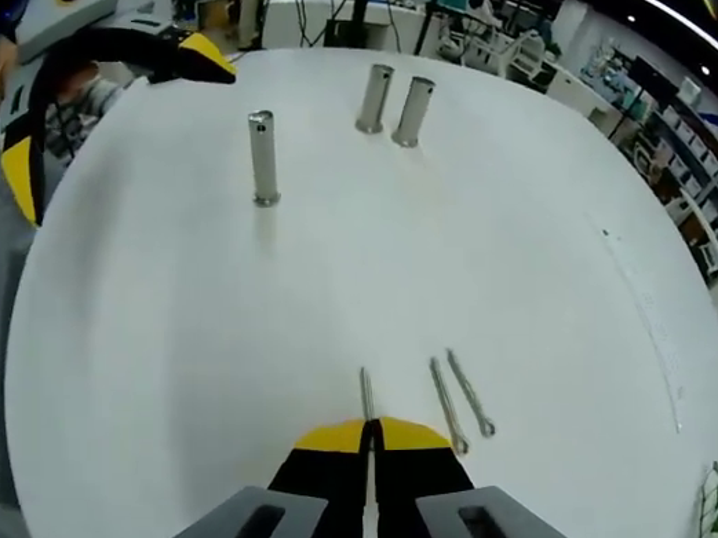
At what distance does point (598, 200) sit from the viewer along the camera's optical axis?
29.3 centimetres

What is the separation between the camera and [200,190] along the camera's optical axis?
18.1 centimetres

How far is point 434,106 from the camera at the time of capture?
31.6 centimetres

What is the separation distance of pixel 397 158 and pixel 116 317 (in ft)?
0.768

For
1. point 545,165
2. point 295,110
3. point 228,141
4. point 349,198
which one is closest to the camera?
point 349,198

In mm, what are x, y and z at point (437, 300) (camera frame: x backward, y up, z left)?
(-161, -18, -45)

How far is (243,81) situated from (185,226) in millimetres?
254

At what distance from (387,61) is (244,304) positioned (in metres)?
0.481

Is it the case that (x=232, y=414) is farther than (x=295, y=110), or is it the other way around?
(x=295, y=110)

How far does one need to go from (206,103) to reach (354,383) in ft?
1.054

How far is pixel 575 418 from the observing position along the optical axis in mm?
129

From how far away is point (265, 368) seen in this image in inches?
4.95

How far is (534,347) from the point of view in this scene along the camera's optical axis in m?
0.154

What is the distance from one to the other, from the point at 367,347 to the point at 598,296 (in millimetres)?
213

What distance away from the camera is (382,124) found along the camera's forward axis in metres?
0.262

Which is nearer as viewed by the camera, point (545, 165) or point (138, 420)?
point (138, 420)

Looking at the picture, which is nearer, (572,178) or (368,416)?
(368,416)

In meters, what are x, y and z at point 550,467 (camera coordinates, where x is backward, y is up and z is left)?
(-0.112, -0.113, -0.112)

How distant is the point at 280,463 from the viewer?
0.103 m

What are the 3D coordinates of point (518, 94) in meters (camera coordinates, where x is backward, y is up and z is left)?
(-0.489, 0.398, -0.348)

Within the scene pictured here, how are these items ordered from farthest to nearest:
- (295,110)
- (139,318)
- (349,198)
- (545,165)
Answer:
(545,165) → (295,110) → (349,198) → (139,318)

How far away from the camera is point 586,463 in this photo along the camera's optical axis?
0.368ft

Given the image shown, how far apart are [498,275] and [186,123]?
12.32 inches
